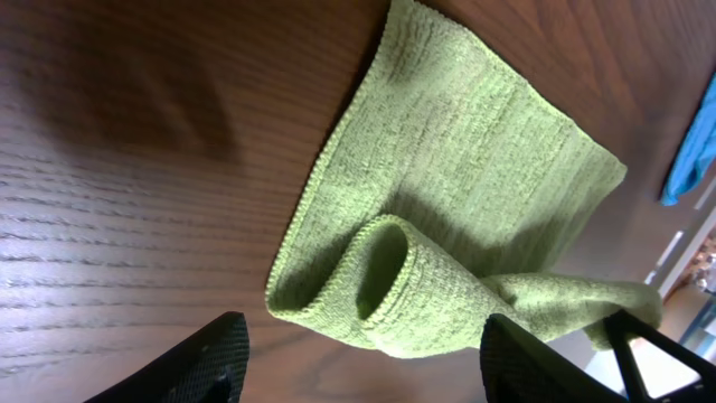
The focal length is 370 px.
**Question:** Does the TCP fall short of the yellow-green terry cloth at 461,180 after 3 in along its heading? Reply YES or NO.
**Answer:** YES.

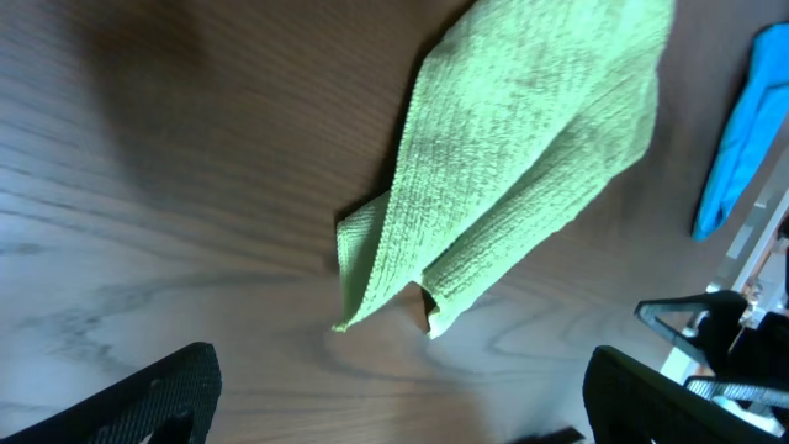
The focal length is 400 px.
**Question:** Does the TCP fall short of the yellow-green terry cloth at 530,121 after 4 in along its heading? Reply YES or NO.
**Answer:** YES.

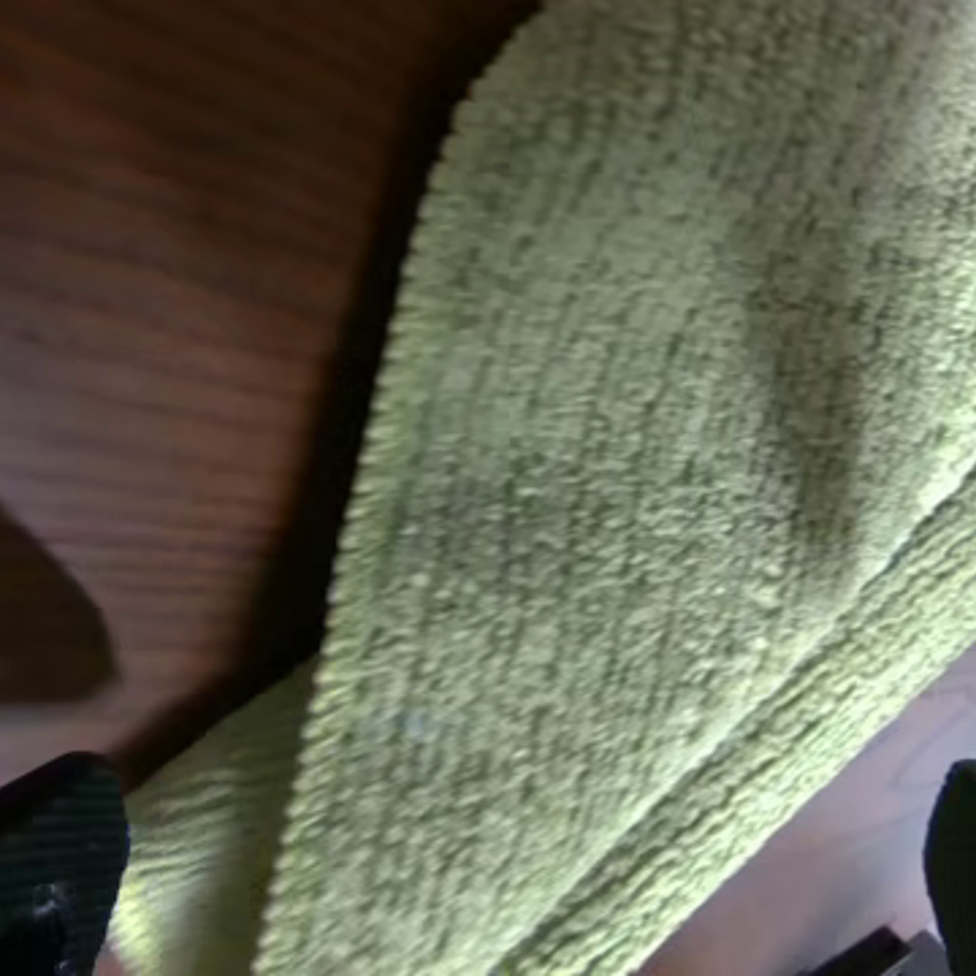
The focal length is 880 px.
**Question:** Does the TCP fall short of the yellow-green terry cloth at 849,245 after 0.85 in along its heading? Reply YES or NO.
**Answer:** YES.

